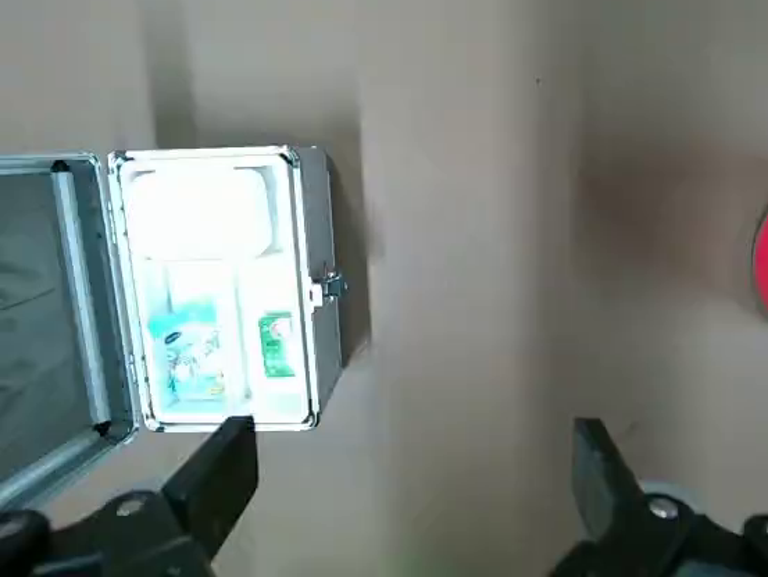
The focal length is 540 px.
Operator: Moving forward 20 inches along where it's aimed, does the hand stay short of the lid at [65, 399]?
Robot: No
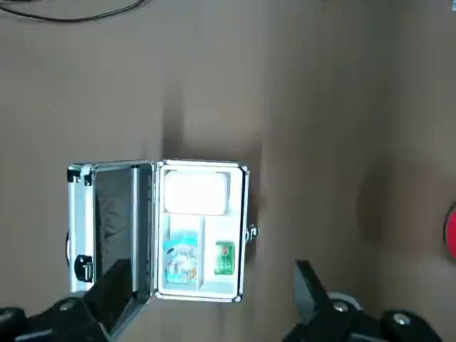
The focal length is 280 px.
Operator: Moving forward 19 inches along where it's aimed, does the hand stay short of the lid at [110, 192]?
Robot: No
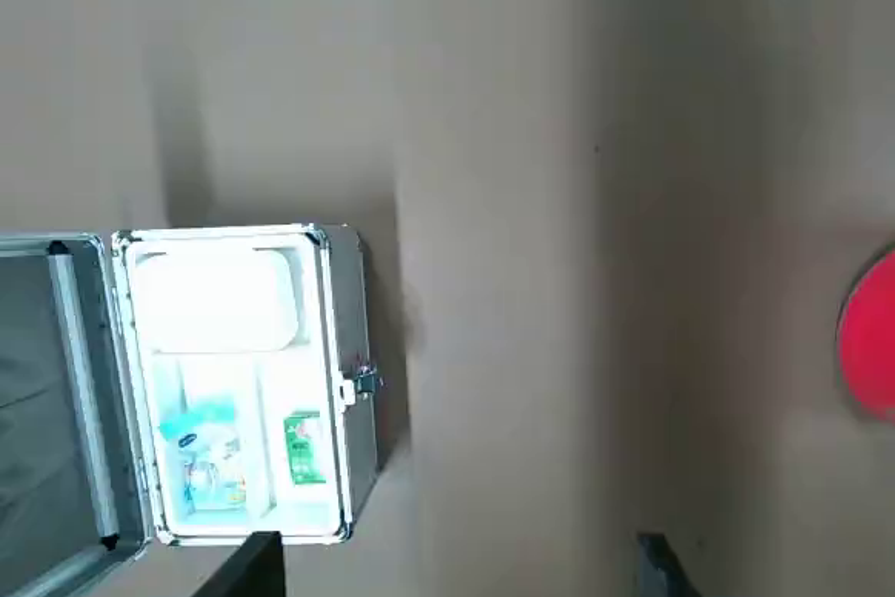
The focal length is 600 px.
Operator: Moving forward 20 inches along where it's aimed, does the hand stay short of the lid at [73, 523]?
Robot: No
